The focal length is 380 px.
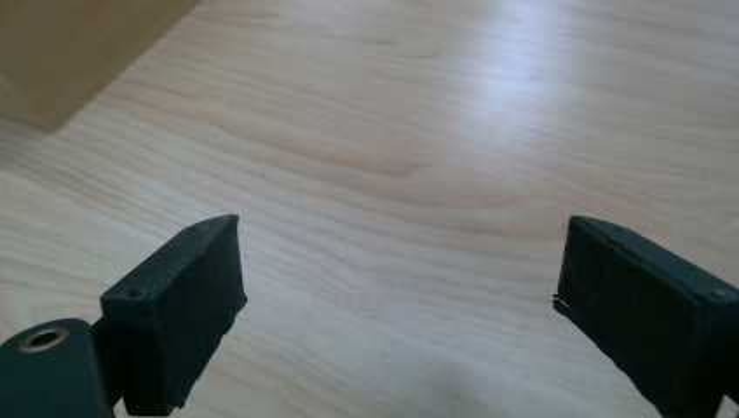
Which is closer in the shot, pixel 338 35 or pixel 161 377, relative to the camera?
pixel 161 377

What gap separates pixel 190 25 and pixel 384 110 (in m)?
0.155

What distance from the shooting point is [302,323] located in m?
0.149

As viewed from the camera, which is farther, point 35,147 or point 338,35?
point 338,35

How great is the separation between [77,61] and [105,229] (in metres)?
0.101

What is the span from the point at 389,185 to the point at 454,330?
0.074 m

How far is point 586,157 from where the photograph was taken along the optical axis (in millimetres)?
200

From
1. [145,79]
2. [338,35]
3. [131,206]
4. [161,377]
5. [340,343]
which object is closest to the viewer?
[161,377]

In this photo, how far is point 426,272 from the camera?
0.162m

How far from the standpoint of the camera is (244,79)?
228 millimetres

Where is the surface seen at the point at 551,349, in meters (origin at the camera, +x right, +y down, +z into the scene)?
(0.071, 0.054, 0.146)

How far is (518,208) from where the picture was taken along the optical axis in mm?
181

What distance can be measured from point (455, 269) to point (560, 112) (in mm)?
124

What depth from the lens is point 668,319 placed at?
6.5 centimetres

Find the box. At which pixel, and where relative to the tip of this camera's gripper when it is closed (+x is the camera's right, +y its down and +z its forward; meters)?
[70,53], offset (-0.165, -0.088, 0.085)

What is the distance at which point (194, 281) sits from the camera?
71 millimetres

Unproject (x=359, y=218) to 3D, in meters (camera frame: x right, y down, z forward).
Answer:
(-0.004, 0.005, 0.176)

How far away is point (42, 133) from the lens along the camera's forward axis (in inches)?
7.84
